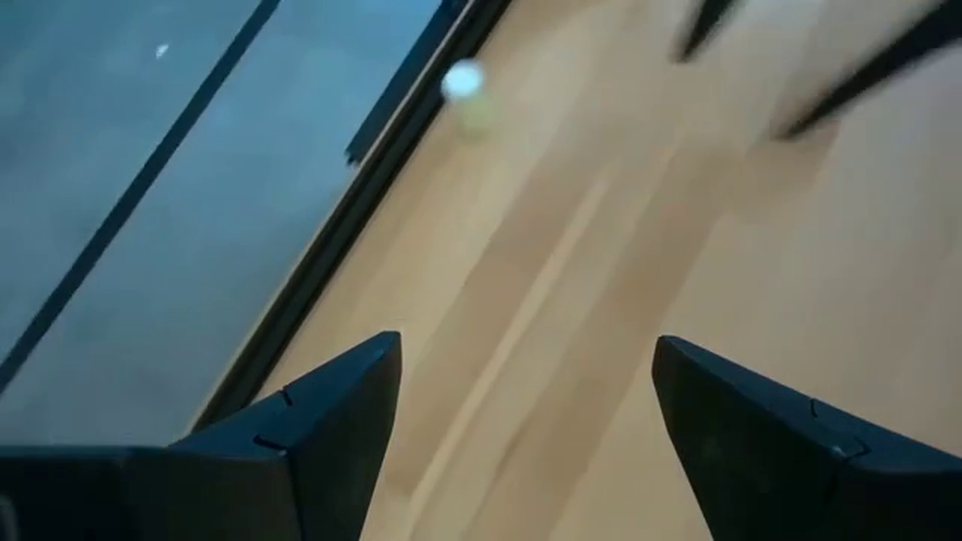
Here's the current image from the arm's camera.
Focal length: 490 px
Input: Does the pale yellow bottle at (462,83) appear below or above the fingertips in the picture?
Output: Above.
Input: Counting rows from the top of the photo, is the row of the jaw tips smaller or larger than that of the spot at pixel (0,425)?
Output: Smaller.
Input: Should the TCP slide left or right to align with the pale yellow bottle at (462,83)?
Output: Left.
